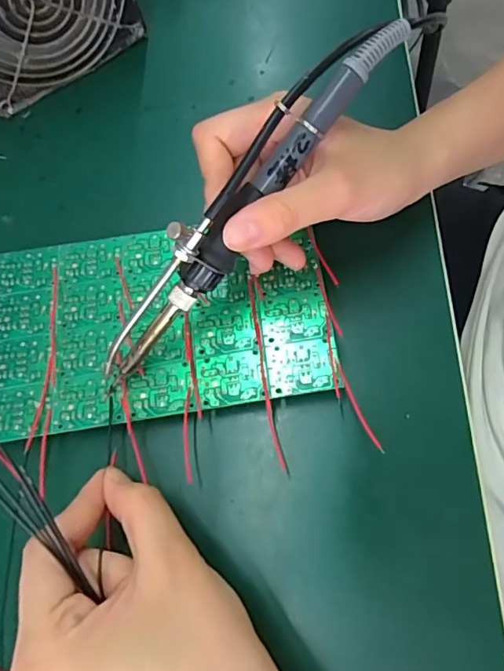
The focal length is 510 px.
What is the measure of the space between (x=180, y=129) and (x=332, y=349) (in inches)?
7.16

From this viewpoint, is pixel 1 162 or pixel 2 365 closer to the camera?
pixel 2 365

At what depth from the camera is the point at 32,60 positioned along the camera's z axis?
1.040 feet

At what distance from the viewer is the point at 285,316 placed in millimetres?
258

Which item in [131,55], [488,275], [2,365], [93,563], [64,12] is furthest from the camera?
[488,275]

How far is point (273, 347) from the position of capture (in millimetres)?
253

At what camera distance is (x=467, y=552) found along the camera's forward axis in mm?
232

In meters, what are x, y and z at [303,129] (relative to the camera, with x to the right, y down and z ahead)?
(0.023, -0.090, 0.208)

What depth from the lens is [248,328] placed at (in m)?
0.258

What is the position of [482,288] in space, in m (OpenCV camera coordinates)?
(0.196, -0.043, 0.417)

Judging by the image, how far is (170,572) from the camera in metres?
0.193

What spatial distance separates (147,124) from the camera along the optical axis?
329 mm

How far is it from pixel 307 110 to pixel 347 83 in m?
0.020

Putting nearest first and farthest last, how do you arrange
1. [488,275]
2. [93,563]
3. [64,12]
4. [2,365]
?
[93,563], [2,365], [64,12], [488,275]

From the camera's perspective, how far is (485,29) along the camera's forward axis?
124.7 centimetres

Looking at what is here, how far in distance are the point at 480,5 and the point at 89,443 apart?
1600mm

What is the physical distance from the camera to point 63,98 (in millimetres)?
341

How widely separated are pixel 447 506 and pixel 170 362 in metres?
0.146

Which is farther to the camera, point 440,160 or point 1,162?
point 1,162

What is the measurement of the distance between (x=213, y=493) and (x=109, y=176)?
0.651ft

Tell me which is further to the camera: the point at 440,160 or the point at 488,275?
the point at 488,275

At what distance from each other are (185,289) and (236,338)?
40mm

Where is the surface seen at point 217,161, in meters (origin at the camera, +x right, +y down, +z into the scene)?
(-0.015, -0.079, 0.219)
